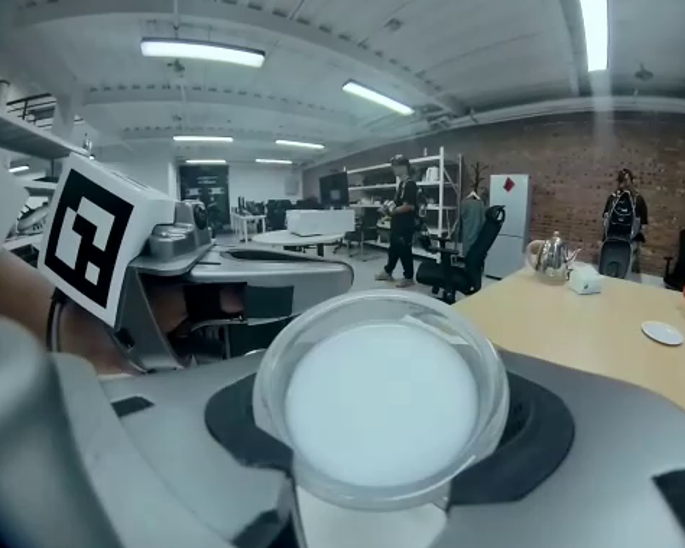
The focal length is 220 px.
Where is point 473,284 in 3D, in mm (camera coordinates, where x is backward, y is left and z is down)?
(-1649, -1096, 116)

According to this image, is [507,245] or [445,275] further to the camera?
[507,245]

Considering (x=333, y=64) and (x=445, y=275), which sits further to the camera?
(x=333, y=64)

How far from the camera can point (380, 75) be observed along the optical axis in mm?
1985

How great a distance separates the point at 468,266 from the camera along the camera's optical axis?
1717mm

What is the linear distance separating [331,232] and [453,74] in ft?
8.505

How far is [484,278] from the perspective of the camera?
2.758 m

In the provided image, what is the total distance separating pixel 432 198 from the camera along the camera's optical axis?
11.672 feet

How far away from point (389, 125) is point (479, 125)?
65.94 inches

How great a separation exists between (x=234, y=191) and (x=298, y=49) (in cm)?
440.6

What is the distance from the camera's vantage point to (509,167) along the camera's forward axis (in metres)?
2.428

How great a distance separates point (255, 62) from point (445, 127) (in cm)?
316.8

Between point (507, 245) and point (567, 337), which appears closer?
point (567, 337)

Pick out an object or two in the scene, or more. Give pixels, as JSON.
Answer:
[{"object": "cup", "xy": [380, 401]}]

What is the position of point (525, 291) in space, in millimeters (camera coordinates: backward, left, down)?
(-690, -718, 97)

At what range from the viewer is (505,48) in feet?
3.615

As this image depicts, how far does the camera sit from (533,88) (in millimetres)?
1588

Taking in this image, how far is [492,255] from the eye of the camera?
8.461ft
